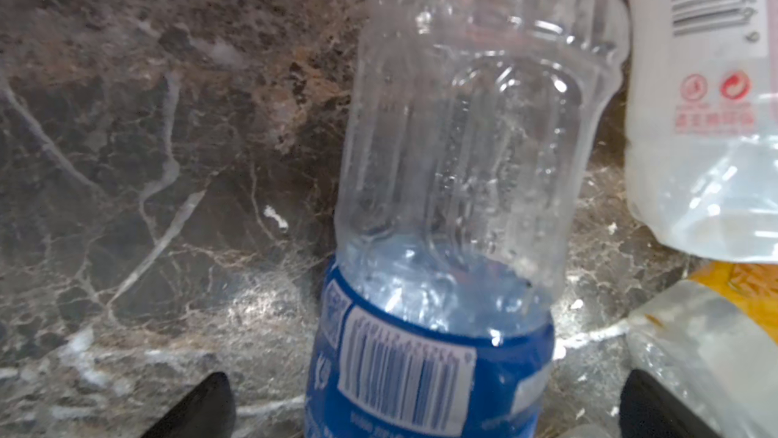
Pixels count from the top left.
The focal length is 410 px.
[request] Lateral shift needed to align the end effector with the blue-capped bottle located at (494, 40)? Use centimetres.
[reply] 1.3 cm to the right, approximately.
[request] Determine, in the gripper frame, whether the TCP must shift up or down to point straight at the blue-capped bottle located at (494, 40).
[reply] You'd move up.
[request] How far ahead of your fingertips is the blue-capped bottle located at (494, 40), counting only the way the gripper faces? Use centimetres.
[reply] 1.6 cm along the approach axis.
